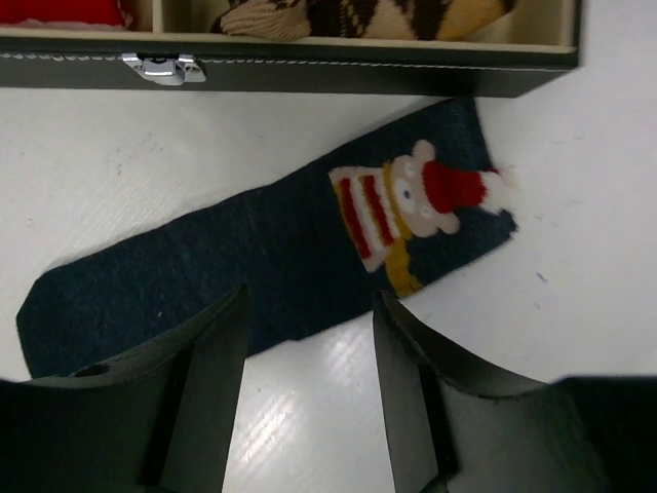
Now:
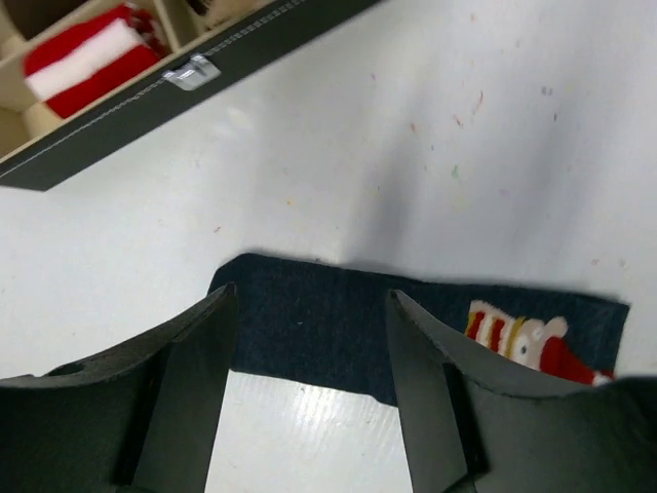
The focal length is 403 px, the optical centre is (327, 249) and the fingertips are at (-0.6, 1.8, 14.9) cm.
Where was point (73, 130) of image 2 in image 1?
out of view
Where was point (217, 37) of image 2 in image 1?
[225, 45]
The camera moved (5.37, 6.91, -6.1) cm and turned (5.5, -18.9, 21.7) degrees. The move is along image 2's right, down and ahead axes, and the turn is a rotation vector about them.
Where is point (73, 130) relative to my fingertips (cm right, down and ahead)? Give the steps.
Same point in image 1: out of view, so can't triangulate
Depth by eye ≈ 25.9 cm
Right of the camera ≈ -16.5 cm
Down from the camera ≈ -7.7 cm
From the fingertips = (right, down, depth) - fingertips = (-16.5, -7.7, 25.9) - (-0.6, 1.8, 14.9) = (-15.9, -9.5, 11.0) cm
Between the fingers? no
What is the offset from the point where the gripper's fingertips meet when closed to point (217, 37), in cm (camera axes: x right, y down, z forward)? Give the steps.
Same point in image 1: (225, 45)
Lens distortion: small
Without the rotation = (225, 45) rotated by (-5.5, 18.9, -21.7) degrees = (303, 123)
Parallax in x = 303 - 217 = 86 px
Pixels from centre = 303 - 327 = -24 px
Depth = (focal length × move right - pixels from centre × move ahead) / parallax = (403 × 5.37 - (-24) × (-6.1)) / 86 = (2164.11 - 146.4) / 86 = 2017.71 / 86 = 23.5 cm
Right of the camera = (x - centre x) × depth / focal length = (217 - 327) × 23.5 / 403 = -6.4 cm
Down from the camera = (y - centre y) × depth / focal length = (37 - 249) × 23.5 / 403 = -12.4 cm
From the fingertips = (right, down, depth) - fingertips = (-6.4, -12.4, 23.5) - (-0.6, 1.8, 14.9) = (-5.8, -14.2, 8.6) cm
Between the fingers? no
